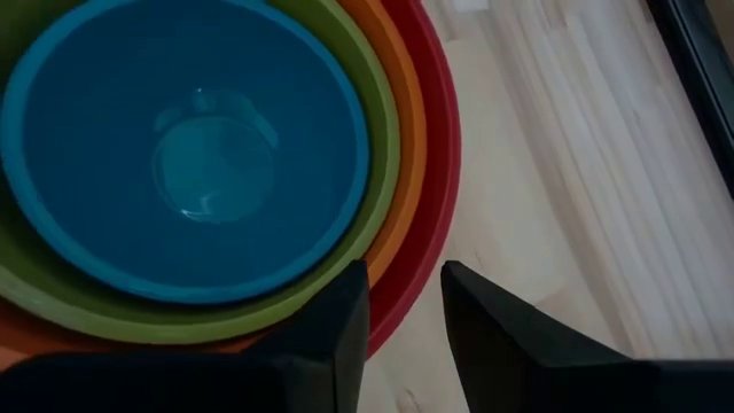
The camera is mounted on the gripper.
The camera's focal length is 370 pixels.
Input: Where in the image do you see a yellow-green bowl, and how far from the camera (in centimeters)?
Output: (x=373, y=231), 18.0 centimeters
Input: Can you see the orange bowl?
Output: Yes.
